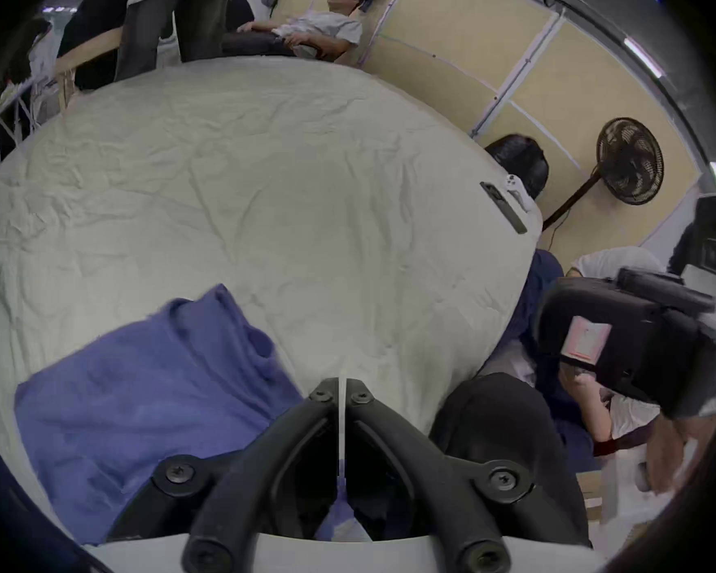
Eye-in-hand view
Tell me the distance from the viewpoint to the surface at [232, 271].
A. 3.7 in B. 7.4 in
B. 7.4 in
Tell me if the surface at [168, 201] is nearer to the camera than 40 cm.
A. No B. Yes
B. Yes
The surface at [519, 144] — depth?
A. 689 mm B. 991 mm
A. 689 mm
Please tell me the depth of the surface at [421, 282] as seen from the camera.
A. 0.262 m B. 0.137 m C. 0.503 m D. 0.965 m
A. 0.262 m
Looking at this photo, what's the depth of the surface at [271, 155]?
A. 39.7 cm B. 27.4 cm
B. 27.4 cm
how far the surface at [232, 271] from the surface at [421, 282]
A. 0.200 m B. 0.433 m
A. 0.200 m
